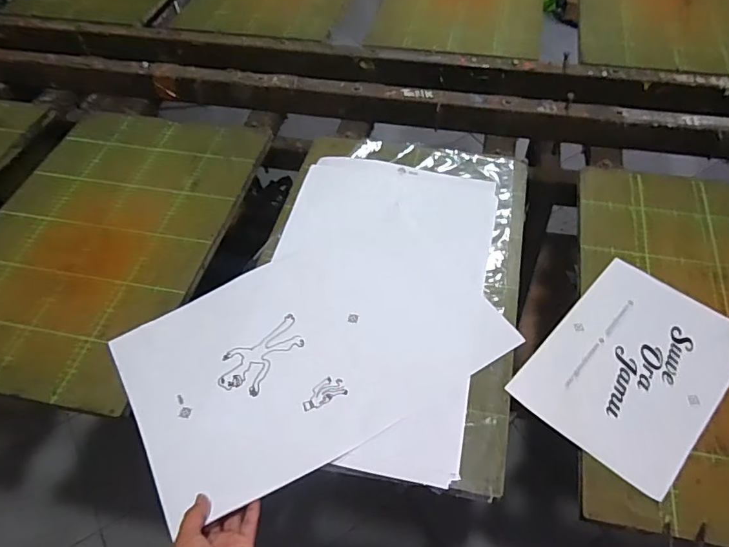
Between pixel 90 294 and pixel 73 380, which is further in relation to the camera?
pixel 90 294

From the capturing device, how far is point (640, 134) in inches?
34.35

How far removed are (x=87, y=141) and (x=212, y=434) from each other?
2.193 ft

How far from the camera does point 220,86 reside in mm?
1002

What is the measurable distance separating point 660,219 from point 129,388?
0.830 m

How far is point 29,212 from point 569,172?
3.149ft

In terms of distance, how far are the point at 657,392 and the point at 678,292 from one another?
0.169 metres

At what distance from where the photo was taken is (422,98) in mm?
929

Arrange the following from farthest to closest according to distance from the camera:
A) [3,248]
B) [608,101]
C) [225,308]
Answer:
[608,101]
[3,248]
[225,308]

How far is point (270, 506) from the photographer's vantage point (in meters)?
1.317

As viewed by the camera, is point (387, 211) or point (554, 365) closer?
point (554, 365)

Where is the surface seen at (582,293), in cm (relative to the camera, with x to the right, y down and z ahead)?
(32.3, 3.1, 70.6)

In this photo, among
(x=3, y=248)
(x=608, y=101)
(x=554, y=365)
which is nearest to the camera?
(x=554, y=365)

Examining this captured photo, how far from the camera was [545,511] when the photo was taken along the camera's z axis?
4.077ft

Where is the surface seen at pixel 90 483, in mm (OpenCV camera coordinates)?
(-782, 606, 1392)

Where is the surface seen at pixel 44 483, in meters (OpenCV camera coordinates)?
(-0.933, 0.618, 1.425)

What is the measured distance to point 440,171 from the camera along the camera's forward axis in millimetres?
878

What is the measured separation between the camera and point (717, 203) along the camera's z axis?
784 millimetres

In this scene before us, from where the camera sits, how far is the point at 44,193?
0.884 metres

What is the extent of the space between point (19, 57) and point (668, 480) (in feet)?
4.600

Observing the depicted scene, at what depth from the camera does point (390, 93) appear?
3.099 feet

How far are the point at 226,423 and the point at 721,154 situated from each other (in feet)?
3.053

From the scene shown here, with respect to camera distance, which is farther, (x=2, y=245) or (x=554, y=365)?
(x=2, y=245)
